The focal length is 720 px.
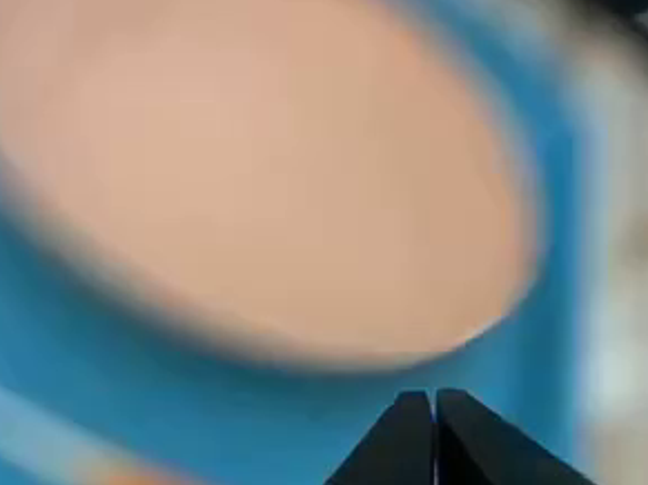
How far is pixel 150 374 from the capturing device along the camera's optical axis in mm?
219

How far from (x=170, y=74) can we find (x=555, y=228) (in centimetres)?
20.5

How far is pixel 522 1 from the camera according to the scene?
55.8 cm

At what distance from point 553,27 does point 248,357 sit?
42.9 cm

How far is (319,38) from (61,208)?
0.183m

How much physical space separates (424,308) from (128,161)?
126 millimetres

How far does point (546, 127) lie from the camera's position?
1.447 feet

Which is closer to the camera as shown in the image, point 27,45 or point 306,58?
point 27,45

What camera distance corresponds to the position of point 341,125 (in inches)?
13.46

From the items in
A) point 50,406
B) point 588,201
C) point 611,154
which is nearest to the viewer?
point 50,406

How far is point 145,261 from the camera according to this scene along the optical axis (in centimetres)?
24.4

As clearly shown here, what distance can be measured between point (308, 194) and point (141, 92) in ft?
0.252

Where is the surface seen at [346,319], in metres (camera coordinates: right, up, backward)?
(0.009, -0.029, -0.268)

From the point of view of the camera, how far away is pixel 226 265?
10.23 inches

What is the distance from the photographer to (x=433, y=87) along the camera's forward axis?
15.74 inches

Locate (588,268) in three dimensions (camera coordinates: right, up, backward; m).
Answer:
(0.142, -0.014, -0.378)

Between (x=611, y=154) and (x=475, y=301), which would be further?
(x=611, y=154)

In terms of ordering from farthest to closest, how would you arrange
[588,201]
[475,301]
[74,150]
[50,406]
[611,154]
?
[611,154]
[588,201]
[475,301]
[74,150]
[50,406]

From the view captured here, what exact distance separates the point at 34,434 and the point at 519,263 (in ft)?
0.747

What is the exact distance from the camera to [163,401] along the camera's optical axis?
215 millimetres

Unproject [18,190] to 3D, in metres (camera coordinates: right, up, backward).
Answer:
(-0.096, 0.016, -0.235)

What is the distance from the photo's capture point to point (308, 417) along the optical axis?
23.5cm

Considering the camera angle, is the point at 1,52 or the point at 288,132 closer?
the point at 1,52
